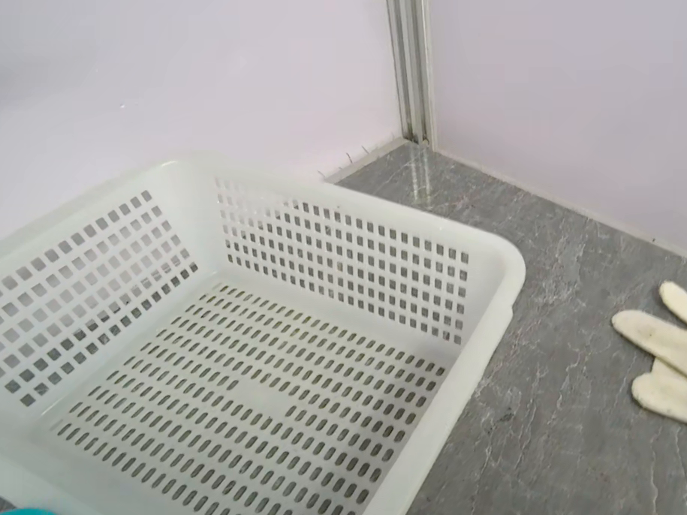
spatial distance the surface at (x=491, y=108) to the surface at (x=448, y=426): 490 millimeters.
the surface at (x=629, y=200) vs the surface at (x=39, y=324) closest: The surface at (x=39, y=324).
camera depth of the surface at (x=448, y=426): 250 millimeters.
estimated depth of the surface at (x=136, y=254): 495 millimeters.
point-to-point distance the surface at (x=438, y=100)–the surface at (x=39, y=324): 501 millimeters.
